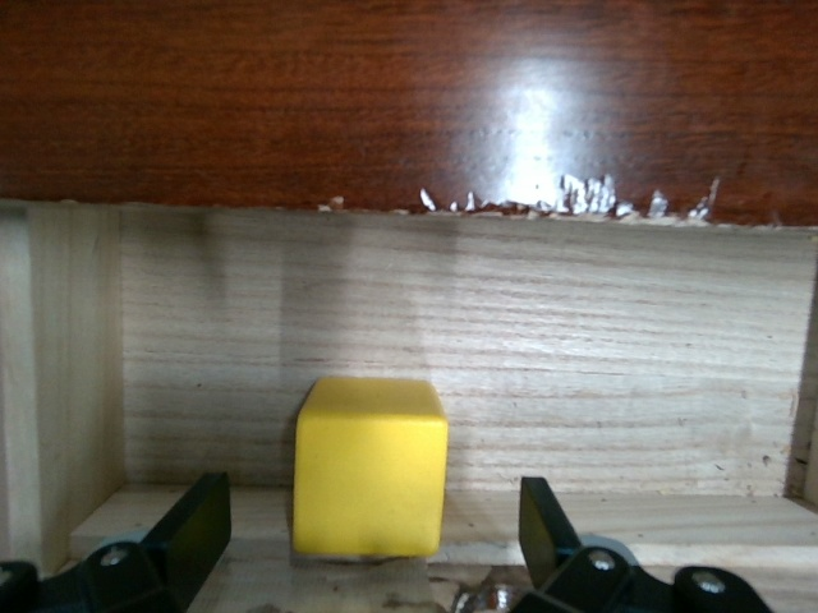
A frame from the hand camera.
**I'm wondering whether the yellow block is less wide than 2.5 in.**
Yes

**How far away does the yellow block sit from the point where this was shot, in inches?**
6.4 in

